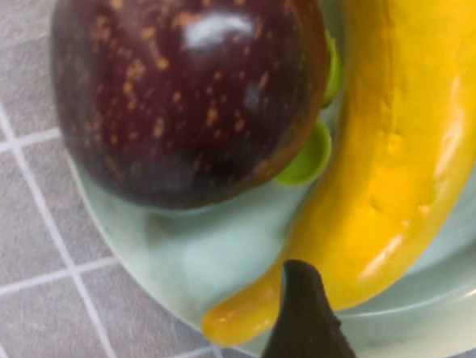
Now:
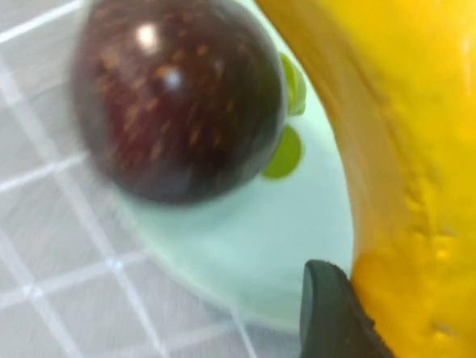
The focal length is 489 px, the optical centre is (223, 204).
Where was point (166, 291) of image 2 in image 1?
[132, 308]
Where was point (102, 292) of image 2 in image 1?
[53, 304]
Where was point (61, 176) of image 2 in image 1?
[13, 162]
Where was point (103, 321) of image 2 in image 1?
[53, 337]
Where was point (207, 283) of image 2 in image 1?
[182, 303]
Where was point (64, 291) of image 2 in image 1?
[7, 300]
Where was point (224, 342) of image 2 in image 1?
out of view
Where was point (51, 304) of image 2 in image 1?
out of view
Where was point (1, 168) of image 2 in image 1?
out of view
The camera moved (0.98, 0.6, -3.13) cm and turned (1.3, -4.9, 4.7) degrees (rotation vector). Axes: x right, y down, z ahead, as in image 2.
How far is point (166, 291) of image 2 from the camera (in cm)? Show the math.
In image 1: (132, 308)
Lens distortion: small
With the camera's turn undone = (132, 308) rotated by (-1.3, 4.9, -4.7) degrees = (183, 324)
Shift in y = 324 - 291 = 33 px
Pixels from centre = 324 - 204 = 120 px
Depth = (focal length · move down - pixels from centre · move ahead) / shift = (489 · 0.6 - 120 · (-3.13)) / 33 = (293.4 - (-375.6)) / 33 = 669 / 33 = 20.3 cm
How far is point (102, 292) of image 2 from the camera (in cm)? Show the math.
In image 1: (53, 304)
Lens distortion: small
With the camera's turn undone = (53, 304) rotated by (-1.3, 4.9, -4.7) degrees = (107, 325)
Shift in y = 325 - 292 = 33 px
Pixels from centre = 325 - 204 = 121 px
Depth = (focal length · move down - pixels from centre · move ahead) / shift = (489 · 0.6 - 121 · (-3.13)) / 33 = (293.4 - (-378.73)) / 33 = 672.13 / 33 = 20.4 cm
